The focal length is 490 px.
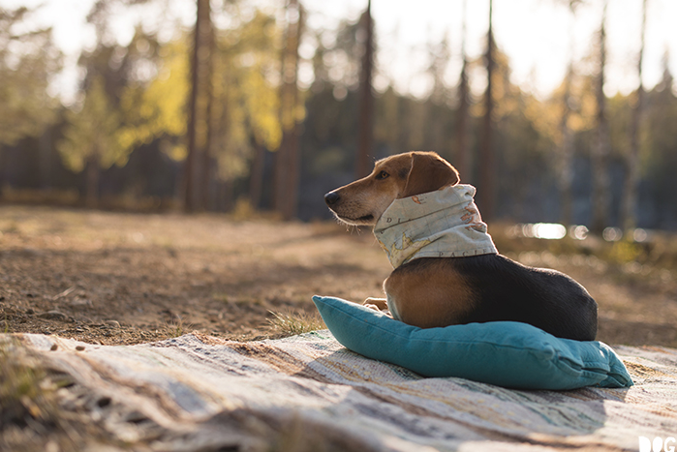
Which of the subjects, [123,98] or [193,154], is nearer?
[193,154]

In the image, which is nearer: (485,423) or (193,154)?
(485,423)

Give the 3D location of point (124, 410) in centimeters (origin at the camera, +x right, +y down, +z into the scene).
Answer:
(-81, 70, 185)

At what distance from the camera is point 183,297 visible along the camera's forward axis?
5.23 meters

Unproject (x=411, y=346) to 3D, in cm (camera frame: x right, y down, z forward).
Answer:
(45, 75, 299)

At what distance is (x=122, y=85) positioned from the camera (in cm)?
4908

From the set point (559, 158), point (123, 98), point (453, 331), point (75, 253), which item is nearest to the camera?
point (453, 331)

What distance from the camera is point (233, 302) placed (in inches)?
209

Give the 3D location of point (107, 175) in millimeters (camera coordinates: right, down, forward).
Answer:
(-22452, -4887, 47461)

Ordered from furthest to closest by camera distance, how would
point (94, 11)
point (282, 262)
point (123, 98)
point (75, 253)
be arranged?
point (123, 98) → point (94, 11) → point (282, 262) → point (75, 253)

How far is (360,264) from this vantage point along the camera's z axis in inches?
381

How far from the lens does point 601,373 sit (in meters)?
3.03

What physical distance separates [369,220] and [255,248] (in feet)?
22.6

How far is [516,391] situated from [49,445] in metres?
2.33

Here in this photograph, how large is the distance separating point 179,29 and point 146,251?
15466 mm

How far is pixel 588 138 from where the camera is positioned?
176ft

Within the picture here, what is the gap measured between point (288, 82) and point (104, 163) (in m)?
16.9

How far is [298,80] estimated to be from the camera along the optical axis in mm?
22001

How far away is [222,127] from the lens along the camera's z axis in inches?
1043

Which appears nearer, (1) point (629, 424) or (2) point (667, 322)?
(1) point (629, 424)

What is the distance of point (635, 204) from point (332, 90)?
36.6 m

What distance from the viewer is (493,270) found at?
3.07 metres

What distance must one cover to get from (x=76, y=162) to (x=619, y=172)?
184 ft
